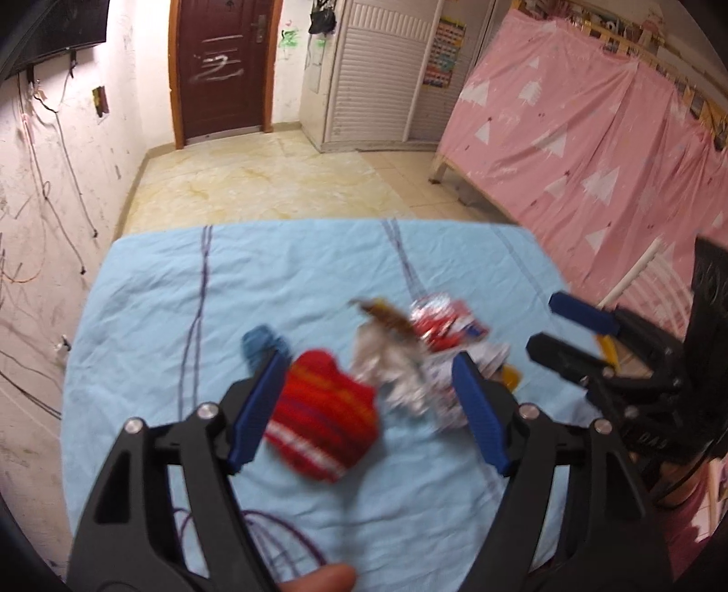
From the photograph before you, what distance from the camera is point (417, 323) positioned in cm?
22.2

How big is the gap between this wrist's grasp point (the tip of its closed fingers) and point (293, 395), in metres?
0.061

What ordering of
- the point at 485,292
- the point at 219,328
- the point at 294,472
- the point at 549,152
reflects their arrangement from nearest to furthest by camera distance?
the point at 294,472
the point at 219,328
the point at 485,292
the point at 549,152

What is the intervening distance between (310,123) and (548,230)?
6.352 feet

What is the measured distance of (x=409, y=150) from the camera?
229.4cm

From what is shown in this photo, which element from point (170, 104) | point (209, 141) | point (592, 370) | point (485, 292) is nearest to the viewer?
point (592, 370)

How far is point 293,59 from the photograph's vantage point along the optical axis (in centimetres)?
169.5

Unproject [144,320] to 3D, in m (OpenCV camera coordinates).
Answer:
(-0.194, 0.028, 0.185)

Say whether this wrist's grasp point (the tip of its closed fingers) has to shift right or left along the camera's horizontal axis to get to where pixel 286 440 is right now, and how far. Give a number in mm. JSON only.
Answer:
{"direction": "left", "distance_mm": 47}

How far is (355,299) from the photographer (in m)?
0.246

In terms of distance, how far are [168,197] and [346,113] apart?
4.565 ft

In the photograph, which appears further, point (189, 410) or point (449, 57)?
point (449, 57)

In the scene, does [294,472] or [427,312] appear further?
[427,312]

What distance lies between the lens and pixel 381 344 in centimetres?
19.4

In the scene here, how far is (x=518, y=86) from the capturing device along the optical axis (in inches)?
44.76

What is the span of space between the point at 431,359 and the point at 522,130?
1624mm

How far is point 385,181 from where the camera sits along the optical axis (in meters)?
1.853

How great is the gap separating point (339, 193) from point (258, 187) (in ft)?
1.684

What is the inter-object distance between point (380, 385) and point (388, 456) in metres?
0.053

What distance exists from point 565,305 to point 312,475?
7.99 inches

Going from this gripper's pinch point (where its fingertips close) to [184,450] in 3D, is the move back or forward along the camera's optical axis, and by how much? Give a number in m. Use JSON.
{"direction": "back", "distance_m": 0.079}

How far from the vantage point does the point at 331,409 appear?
154mm

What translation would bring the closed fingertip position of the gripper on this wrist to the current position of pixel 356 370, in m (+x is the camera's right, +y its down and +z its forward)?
(-0.008, 0.022, 0.058)

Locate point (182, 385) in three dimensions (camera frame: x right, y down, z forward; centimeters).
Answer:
(-13.7, 7.1, 16.4)

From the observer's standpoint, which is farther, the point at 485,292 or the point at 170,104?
the point at 170,104

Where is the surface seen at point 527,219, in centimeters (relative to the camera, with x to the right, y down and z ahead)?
(87.8, -37.9, 134.7)

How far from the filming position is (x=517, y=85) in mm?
1142
